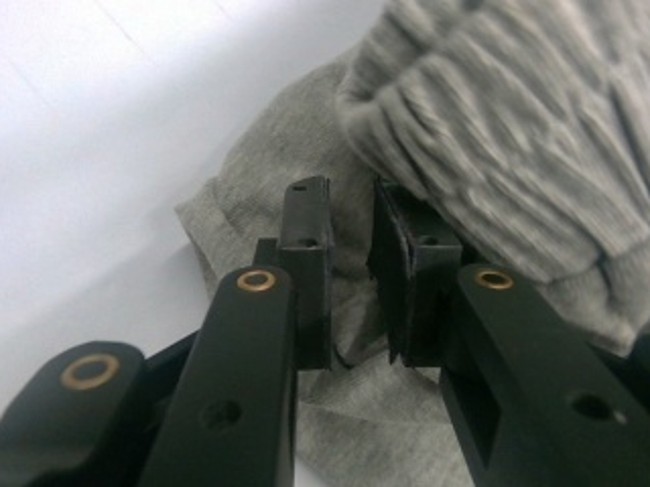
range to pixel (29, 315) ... 10.8 cm
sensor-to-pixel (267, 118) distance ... 12.0 cm
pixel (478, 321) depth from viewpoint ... 6.8 cm
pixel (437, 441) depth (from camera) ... 11.6 cm
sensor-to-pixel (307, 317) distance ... 8.5 cm
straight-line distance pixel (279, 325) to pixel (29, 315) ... 7.8 cm
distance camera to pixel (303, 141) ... 11.9 cm
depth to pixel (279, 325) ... 6.6 cm
